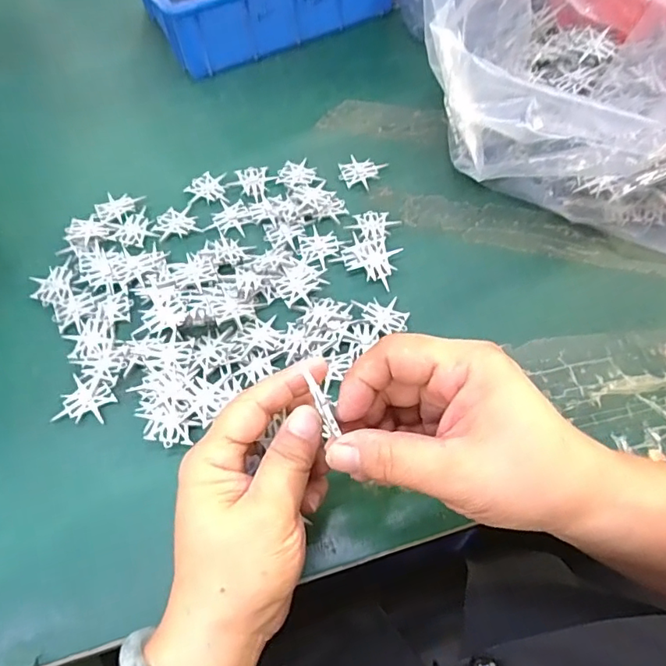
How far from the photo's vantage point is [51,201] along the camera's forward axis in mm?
425

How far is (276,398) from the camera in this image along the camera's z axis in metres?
0.242

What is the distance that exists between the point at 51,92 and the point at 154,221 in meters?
0.231

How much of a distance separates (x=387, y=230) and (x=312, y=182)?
77 millimetres

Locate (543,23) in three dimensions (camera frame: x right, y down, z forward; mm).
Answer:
(171, -250, 421)

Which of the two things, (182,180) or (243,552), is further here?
(182,180)

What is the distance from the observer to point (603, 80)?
1.268 feet

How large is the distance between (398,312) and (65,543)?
248 mm

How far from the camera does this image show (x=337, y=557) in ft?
1.069

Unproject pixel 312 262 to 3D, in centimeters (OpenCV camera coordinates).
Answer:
(-1.5, -5.2, 38.3)

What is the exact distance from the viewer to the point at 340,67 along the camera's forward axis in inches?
19.67

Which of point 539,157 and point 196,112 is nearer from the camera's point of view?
point 539,157

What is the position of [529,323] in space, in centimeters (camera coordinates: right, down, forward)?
(13.4, -0.7, 35.6)

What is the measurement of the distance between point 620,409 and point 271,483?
0.752ft

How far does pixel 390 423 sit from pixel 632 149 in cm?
27.6

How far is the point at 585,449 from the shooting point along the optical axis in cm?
20.6

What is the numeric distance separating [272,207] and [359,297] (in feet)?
0.349

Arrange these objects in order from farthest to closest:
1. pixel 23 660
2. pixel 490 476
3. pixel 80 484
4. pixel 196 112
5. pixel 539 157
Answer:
pixel 196 112 > pixel 539 157 > pixel 80 484 > pixel 23 660 > pixel 490 476

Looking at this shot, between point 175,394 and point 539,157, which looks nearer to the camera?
point 175,394

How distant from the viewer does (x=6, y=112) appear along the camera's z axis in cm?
49.7

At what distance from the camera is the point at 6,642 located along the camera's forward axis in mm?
274

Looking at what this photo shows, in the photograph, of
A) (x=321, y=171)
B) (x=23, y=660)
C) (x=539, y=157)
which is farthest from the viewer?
(x=321, y=171)

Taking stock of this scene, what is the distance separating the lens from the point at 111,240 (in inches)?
15.63
